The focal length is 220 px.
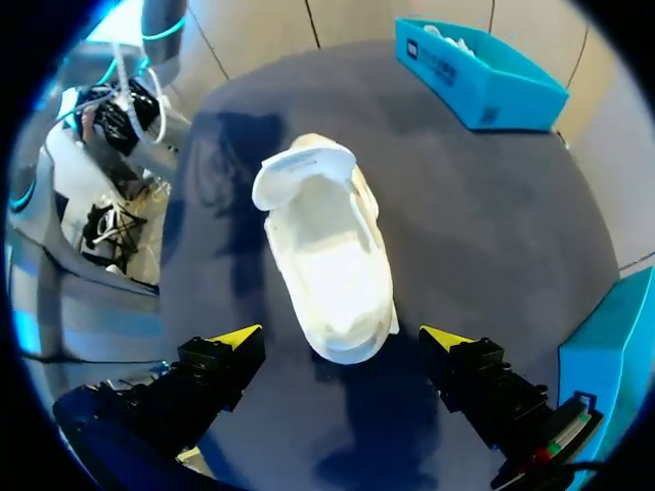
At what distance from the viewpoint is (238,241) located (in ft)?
0.976

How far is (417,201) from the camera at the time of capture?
10.82 inches

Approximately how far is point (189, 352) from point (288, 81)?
0.633 metres

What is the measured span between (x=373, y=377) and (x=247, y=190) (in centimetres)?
33.4

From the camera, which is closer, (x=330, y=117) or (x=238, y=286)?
(x=238, y=286)

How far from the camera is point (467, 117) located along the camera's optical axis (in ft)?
0.946

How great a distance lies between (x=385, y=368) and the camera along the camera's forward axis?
0.221 metres

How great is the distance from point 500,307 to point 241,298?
0.350m

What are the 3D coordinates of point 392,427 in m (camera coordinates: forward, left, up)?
(0.196, -0.063, -0.218)

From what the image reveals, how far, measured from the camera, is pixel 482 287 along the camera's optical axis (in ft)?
0.749

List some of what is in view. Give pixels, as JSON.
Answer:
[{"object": "shoe", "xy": [328, 256]}]

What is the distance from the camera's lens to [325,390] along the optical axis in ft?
0.730

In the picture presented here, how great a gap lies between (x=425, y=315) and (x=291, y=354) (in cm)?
17.0

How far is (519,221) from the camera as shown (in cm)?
24.2

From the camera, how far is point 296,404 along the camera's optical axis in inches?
8.69

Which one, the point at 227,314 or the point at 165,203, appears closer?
the point at 227,314

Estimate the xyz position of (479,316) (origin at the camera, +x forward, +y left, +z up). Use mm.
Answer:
(219, -171, -81)

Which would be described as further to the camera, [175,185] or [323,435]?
[175,185]
